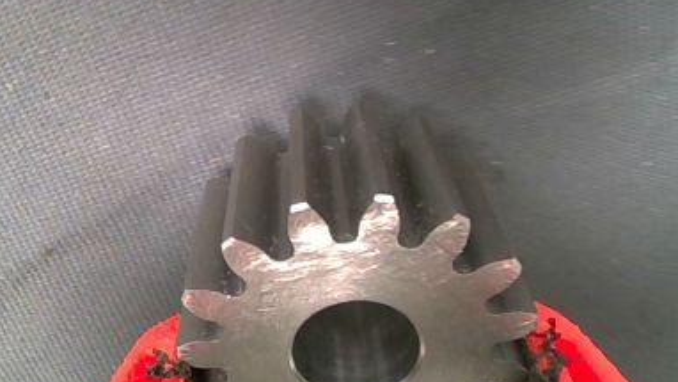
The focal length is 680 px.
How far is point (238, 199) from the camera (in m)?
0.08
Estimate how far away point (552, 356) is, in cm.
7.6
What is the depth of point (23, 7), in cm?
9.0
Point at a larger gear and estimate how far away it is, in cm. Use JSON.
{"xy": [341, 326], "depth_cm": 8.7}
